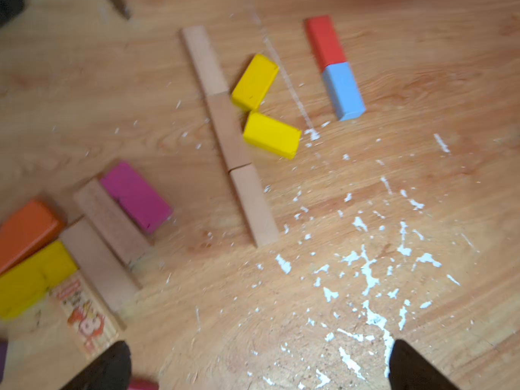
(1) Which way, rightward or leftward in the camera's view, must the red block at (320, 27) be slid to knock into the orange block at (33, 226)?
Solution: leftward
(2) If this photo were flipped vertically, top to bottom, would the orange block at (33, 226) be on the right or left side of the red block at (320, 27)?
Solution: left
(3) After rotating the image 360 degrees, is the magenta block at (142, 202) on the right or left of the blue block at (337, 76)?
Solution: left
(4) To push the magenta block at (142, 202) off the farther of the photo's left and right edges, which side of it do I poke, right or left?
Solution: left
